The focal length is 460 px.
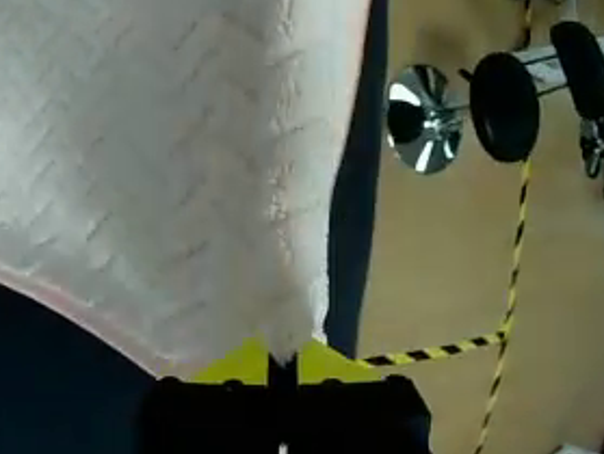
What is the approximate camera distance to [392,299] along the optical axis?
1.420 meters

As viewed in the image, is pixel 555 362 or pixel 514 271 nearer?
pixel 514 271

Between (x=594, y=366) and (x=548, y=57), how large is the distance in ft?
6.244

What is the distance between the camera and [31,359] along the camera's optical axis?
0.986ft

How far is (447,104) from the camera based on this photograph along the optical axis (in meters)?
1.427

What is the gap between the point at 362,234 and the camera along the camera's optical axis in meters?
0.435

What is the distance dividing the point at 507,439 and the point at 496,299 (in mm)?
795

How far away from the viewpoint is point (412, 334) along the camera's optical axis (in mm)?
1476

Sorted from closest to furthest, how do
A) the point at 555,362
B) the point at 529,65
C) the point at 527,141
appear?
the point at 527,141, the point at 529,65, the point at 555,362

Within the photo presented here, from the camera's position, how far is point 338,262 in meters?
0.424

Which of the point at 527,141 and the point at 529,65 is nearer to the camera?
the point at 527,141

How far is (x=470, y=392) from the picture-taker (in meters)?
1.668

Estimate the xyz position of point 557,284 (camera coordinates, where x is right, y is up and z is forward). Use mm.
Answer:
(1204, -296, 1908)

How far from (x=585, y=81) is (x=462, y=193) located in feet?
1.996

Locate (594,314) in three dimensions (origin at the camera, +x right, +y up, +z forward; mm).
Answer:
(1651, -536, 2174)

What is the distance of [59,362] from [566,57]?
4.192ft

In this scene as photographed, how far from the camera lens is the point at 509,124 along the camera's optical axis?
111.5 cm

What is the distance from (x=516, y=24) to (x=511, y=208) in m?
0.762

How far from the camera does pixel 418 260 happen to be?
1456 millimetres

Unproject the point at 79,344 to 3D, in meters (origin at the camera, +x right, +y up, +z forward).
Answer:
(-0.172, -0.096, 0.318)

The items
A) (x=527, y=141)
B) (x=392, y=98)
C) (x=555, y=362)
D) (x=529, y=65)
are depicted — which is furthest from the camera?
(x=555, y=362)

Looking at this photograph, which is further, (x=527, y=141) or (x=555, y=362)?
(x=555, y=362)

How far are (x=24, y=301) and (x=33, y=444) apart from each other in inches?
5.09
